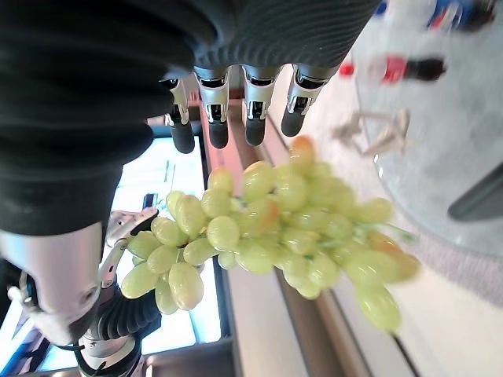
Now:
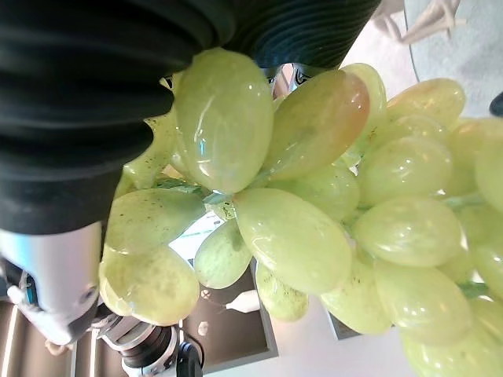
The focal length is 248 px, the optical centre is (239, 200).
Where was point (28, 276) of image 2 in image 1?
on the gripper
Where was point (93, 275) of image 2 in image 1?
on the gripper
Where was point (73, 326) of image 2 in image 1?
on the gripper
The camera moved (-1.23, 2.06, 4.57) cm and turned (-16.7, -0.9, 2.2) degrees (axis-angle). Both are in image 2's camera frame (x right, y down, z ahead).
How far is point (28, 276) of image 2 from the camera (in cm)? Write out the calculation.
Match in image 1: it moves with the camera, so can't triangulate
Depth by eye ~ 5.6 cm
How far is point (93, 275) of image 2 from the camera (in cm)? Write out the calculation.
Match in image 1: it moves with the camera, so can't triangulate
Depth by eye ~ 6.7 cm
